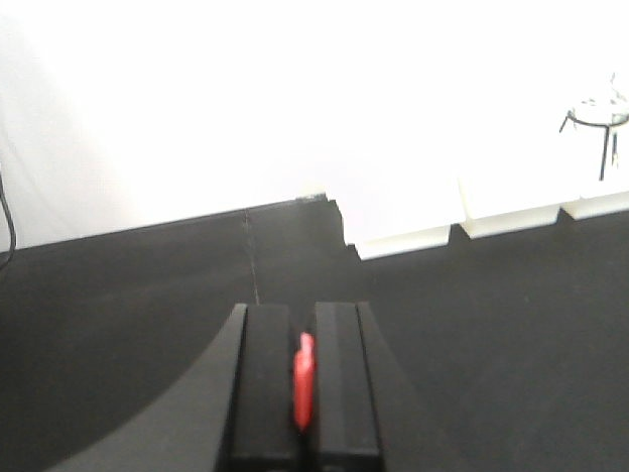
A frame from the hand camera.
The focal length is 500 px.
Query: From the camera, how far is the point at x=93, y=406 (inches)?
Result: 22
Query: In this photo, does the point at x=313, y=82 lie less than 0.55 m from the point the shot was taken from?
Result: no
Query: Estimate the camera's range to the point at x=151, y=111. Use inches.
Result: 29
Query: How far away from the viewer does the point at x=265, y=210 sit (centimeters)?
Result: 85
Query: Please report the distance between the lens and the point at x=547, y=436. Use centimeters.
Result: 48
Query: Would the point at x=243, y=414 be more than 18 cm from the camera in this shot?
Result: no
